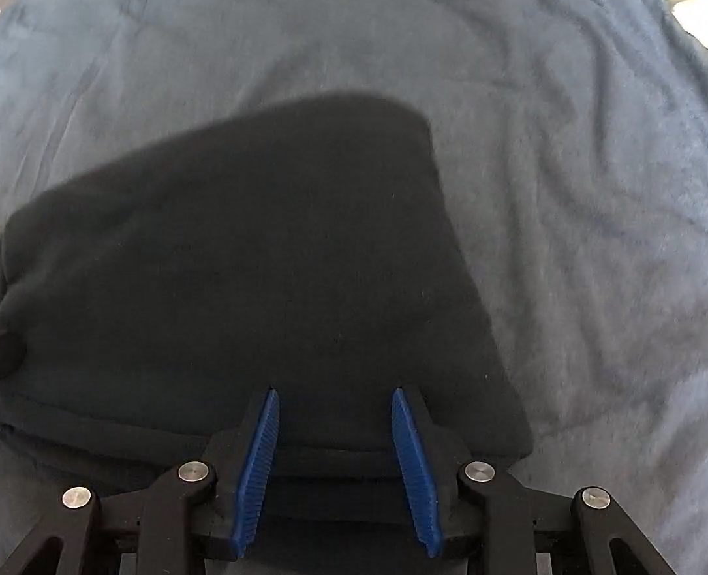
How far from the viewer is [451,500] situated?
70 mm

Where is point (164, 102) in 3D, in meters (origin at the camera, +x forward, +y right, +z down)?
(0.271, -0.148, -0.147)

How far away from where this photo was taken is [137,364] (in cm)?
12.8

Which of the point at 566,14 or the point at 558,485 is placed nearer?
the point at 558,485

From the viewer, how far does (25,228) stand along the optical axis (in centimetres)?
13.9

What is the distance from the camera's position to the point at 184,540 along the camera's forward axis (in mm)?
54

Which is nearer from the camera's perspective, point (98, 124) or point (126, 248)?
point (126, 248)

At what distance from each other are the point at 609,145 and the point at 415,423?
24.4 cm

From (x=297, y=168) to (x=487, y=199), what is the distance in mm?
110

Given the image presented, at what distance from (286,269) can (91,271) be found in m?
0.080

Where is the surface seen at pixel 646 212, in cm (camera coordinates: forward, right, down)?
(19.8, 18.2, -4.6)

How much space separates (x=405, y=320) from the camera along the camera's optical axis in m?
0.132

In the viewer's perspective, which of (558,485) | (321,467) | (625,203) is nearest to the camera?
(321,467)

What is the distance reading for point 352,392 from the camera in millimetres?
125

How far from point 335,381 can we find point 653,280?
18.3 centimetres

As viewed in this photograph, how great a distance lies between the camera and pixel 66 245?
0.139 m

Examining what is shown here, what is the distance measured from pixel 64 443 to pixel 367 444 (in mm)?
117

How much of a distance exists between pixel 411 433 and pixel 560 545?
0.045 metres

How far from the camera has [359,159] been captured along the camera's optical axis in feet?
0.500

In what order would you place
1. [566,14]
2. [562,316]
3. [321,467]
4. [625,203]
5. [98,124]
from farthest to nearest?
[566,14]
[98,124]
[625,203]
[562,316]
[321,467]

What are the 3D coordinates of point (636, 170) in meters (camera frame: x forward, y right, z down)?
(0.213, 0.190, -0.077)

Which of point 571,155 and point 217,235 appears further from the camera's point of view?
point 571,155

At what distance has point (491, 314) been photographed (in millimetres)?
174
